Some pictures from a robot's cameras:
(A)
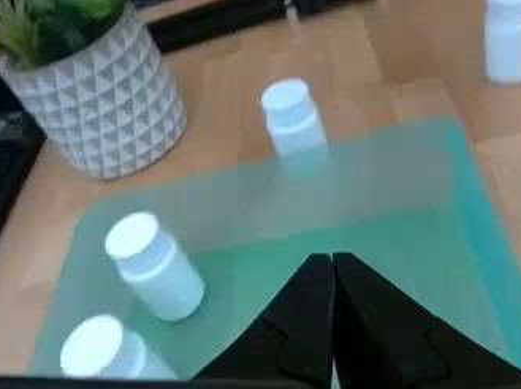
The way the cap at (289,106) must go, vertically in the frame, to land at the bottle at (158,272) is down.
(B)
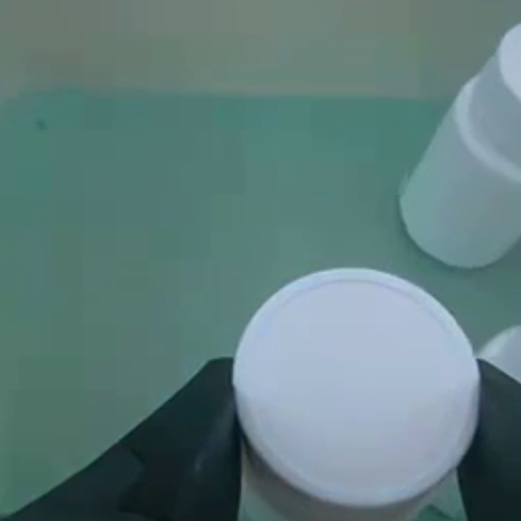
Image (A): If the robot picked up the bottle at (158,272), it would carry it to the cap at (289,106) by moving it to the right in the frame.
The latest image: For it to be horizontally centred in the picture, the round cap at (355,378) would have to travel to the left.
